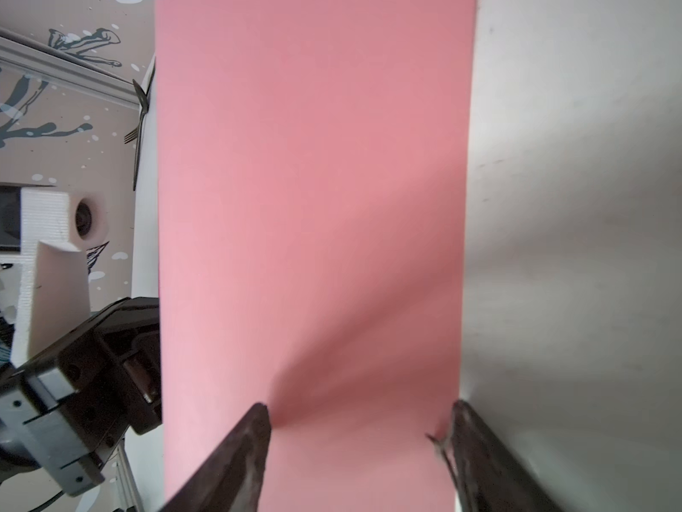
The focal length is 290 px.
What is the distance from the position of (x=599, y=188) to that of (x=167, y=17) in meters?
0.141

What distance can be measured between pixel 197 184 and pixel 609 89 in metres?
0.123

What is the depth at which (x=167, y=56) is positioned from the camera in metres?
0.101

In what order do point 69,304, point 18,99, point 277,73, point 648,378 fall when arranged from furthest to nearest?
point 18,99 → point 69,304 → point 277,73 → point 648,378

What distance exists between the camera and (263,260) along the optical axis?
0.327 feet

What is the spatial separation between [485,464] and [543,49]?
10.7 centimetres

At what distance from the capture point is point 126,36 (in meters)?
0.541

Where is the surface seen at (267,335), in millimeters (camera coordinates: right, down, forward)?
(-25, 26, 102)

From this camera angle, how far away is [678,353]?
0.060 m

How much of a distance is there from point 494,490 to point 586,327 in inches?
1.77

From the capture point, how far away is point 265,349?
102mm

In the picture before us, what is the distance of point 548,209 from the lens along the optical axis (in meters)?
0.078

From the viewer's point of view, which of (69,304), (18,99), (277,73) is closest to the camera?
(277,73)

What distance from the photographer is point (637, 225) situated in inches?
2.55

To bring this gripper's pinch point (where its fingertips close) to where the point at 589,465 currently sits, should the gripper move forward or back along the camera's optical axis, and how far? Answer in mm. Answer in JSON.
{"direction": "back", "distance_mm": 24}

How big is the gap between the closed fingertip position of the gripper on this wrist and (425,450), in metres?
0.021

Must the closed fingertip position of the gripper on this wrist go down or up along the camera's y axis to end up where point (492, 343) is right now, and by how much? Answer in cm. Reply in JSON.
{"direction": "up", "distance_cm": 2.4}

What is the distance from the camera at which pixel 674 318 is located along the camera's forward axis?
0.060 metres

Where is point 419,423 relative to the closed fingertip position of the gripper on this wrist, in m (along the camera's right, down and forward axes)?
(0.016, 0.003, 0.002)

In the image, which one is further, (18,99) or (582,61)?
(18,99)

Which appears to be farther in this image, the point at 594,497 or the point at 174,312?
the point at 174,312

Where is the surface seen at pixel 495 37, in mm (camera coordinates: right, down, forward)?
(47, -62, 85)

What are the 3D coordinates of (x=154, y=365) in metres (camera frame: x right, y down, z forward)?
(-0.110, 0.061, 0.178)

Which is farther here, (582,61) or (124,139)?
(124,139)

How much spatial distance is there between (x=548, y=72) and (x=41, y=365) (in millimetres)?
225

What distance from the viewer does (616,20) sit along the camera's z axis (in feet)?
0.219

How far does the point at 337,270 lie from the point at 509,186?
0.193 ft
